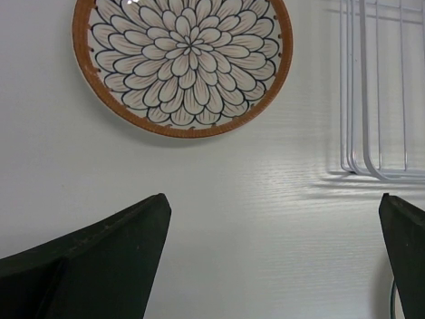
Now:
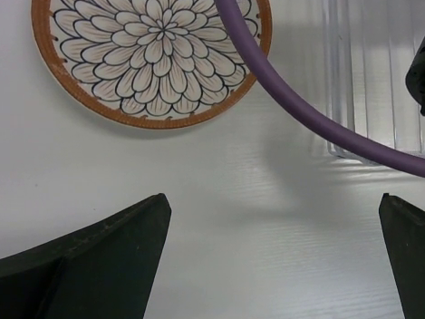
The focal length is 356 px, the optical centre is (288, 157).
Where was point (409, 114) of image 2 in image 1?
[420, 135]
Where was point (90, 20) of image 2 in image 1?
[123, 34]
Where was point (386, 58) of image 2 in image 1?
[399, 78]
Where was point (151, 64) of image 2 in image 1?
[177, 77]
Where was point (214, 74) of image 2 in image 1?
[235, 89]
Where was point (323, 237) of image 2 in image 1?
[332, 251]
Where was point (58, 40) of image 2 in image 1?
[94, 51]
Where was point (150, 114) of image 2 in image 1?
[174, 124]
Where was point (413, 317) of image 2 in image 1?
on the gripper
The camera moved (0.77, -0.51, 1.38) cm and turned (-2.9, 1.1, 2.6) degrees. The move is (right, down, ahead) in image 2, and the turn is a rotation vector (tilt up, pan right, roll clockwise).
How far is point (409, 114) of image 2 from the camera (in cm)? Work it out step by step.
In image 1: (420, 135)
Lens distortion: small
With the camera's turn undone = (420, 135) rotated by (2.9, -1.1, -2.6) degrees = (411, 111)
Disparity in y = 111 - 114 = -3 px, too small to triangulate
Depth by eye ≈ 39.8 cm
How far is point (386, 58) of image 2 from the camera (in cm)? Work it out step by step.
In image 1: (399, 78)
Lens distortion: small
With the camera's turn undone = (399, 78) rotated by (2.9, -1.1, -2.6) degrees = (389, 55)
Disparity in x = 389 - 386 = 3 px, too small to triangulate
Depth by eye ≈ 39.9 cm
